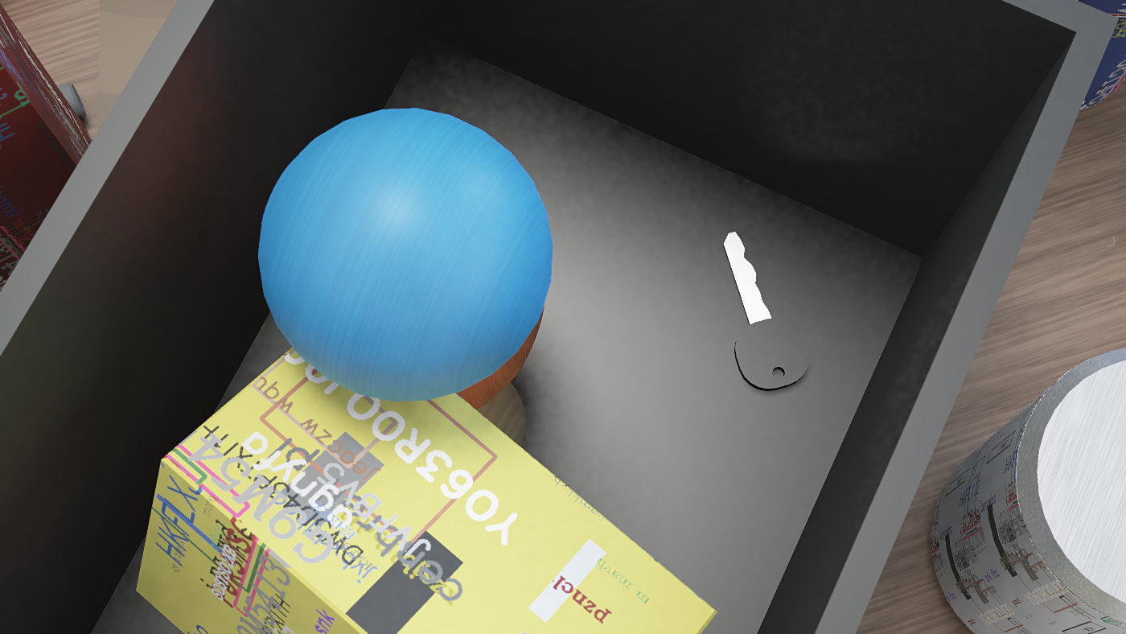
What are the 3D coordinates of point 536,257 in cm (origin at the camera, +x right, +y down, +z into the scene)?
(-0.6, -1.4, 37.6)

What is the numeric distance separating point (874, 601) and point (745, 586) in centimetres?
4.1

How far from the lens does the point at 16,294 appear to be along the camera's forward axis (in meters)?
0.370

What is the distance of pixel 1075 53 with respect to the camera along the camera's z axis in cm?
38.8

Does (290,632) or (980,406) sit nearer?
(290,632)

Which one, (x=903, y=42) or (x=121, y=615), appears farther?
(x=121, y=615)

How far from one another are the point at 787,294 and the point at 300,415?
0.203 meters

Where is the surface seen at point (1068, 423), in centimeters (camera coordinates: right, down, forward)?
(12.9, 2.7, 42.5)

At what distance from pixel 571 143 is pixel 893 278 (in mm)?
116

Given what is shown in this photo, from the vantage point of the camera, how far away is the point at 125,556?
513 millimetres

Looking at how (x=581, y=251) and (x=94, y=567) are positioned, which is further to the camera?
(x=581, y=251)

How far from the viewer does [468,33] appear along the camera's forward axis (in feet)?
1.815

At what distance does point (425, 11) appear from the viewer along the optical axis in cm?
55.3

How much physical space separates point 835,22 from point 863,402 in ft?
0.442

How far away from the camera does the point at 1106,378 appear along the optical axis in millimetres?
429

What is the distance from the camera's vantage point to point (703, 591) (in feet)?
1.700

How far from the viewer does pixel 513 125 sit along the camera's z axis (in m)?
0.562
